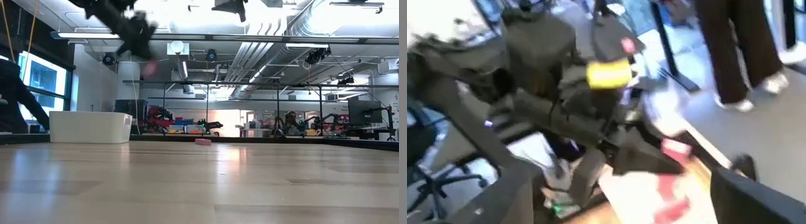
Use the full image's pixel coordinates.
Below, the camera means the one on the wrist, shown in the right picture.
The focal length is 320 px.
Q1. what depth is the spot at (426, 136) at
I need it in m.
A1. Roughly 2.382 m.

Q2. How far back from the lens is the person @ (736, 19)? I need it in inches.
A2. Depth: 72.5 in.

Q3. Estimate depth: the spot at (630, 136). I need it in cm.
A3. 32.0 cm, roughly.

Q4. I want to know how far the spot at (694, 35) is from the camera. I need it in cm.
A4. Looks like 331.2 cm.

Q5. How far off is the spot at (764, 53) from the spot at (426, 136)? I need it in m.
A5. 2.429 m

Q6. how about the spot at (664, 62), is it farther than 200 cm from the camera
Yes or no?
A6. yes

